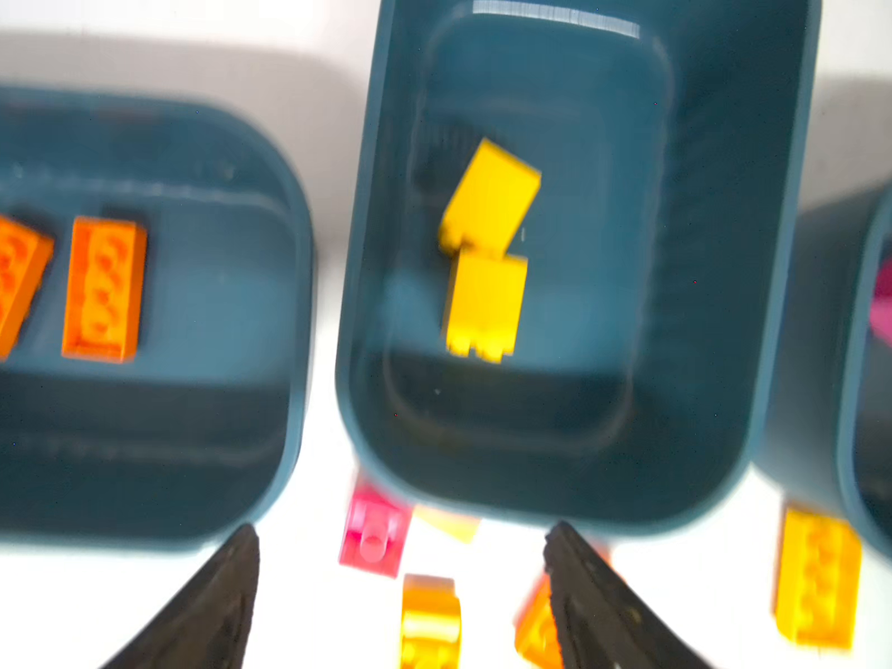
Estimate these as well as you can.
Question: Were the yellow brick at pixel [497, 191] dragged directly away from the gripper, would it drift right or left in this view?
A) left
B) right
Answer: B

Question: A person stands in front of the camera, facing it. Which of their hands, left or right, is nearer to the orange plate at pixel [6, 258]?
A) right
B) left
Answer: A

